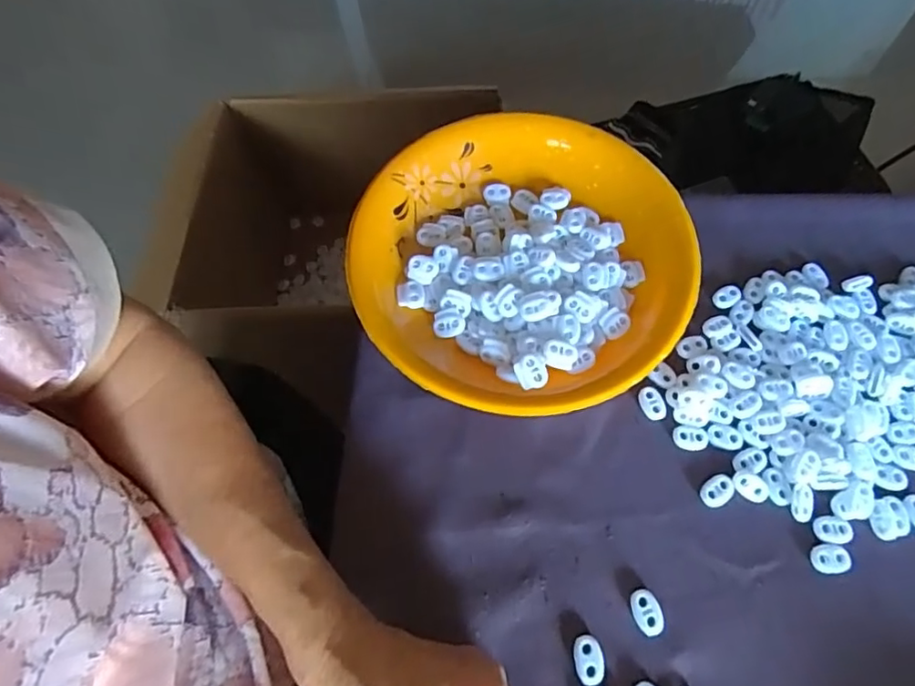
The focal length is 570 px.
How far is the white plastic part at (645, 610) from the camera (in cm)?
32.2
